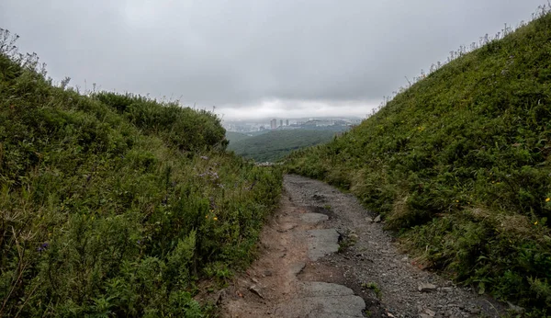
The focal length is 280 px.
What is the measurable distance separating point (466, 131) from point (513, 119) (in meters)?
1.00

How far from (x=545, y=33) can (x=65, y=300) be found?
14069mm

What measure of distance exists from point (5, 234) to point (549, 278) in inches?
237

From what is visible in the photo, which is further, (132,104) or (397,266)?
(132,104)

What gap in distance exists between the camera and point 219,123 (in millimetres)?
14633

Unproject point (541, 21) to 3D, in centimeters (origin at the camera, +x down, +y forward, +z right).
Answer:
(-505, 1042, 978)

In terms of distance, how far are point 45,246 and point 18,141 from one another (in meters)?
3.57

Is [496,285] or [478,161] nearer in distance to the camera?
[496,285]

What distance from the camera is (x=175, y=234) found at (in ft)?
13.3

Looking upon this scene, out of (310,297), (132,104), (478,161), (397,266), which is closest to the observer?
(310,297)

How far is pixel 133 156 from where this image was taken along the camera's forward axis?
673cm

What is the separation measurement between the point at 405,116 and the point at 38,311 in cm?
1308

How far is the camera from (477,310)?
354cm

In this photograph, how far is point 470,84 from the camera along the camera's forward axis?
10.3 meters

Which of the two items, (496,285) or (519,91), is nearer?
(496,285)

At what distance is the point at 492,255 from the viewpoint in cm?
392

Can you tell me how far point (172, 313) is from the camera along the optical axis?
8.79ft

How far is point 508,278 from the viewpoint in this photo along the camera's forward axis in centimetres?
354

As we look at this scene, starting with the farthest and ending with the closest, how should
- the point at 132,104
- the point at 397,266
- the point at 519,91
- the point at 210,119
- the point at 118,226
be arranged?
the point at 210,119 > the point at 132,104 > the point at 519,91 > the point at 397,266 > the point at 118,226

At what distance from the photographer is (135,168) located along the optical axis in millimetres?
6449

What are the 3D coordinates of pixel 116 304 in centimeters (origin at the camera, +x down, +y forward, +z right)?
(128, 249, -140)

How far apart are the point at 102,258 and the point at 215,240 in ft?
5.73

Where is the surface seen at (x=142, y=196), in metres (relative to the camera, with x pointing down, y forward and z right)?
(0.65, 4.93, -2.31)
